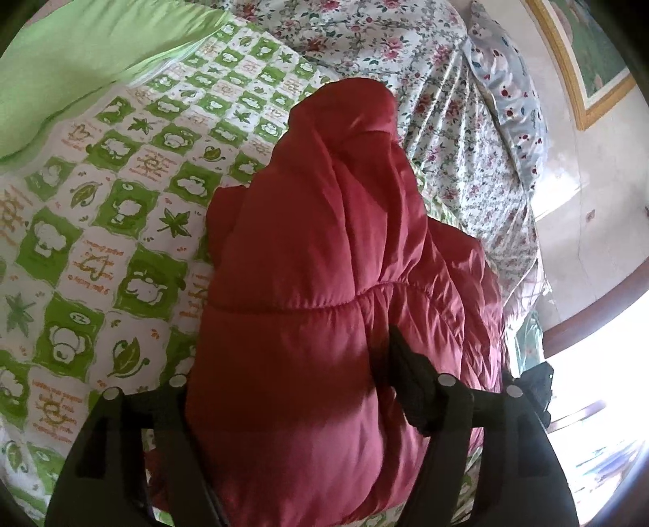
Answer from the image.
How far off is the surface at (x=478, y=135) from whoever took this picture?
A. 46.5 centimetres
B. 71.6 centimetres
A
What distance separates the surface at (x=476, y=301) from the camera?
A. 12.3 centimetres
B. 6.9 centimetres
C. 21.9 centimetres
C
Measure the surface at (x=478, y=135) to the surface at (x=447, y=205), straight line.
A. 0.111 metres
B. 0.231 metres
B
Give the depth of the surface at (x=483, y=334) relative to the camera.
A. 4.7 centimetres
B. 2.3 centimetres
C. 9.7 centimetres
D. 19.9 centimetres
D
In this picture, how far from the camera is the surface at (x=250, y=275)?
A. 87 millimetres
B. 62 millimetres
A
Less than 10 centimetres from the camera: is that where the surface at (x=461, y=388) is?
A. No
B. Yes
B
